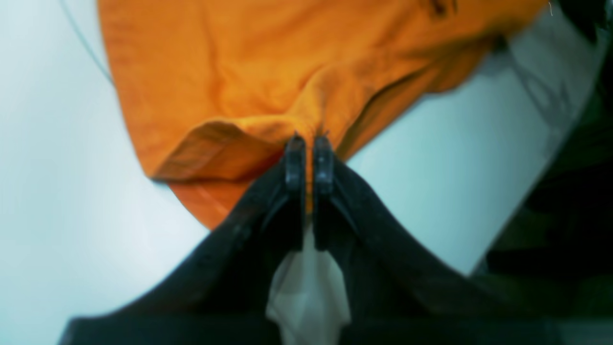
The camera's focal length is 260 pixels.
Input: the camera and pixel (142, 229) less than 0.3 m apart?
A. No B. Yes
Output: B
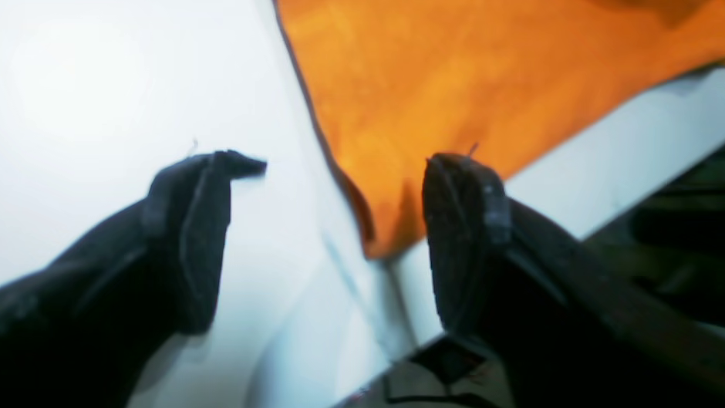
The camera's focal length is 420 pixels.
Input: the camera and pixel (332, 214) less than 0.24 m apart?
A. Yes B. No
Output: A
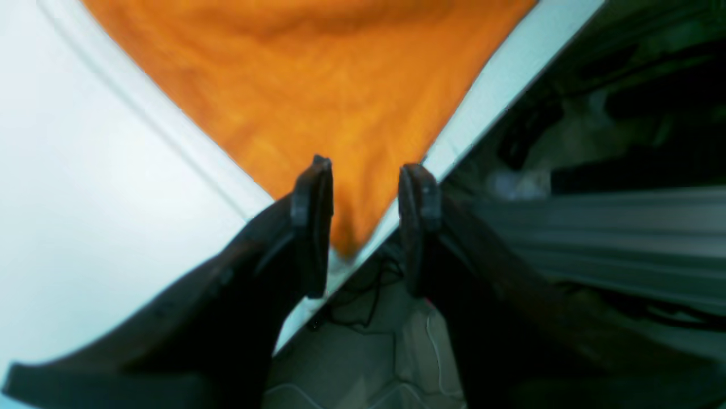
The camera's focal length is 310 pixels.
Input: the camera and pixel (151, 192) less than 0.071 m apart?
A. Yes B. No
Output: B
